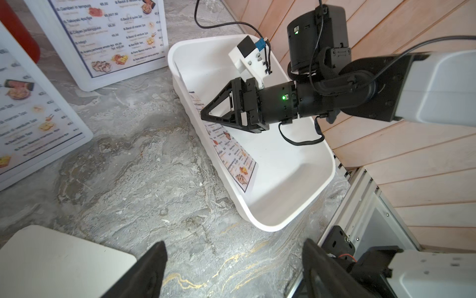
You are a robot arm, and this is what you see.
Euclidean distance to the Dim Sum Inn menu near [113, 29] from fingertips	320 millimetres
the white shallow tray near [295, 173] forward offset from the gripper tips along the tool axis	272 millimetres
hand lateral shift for the white shallow tray near [295, 173]	146 millimetres to the right
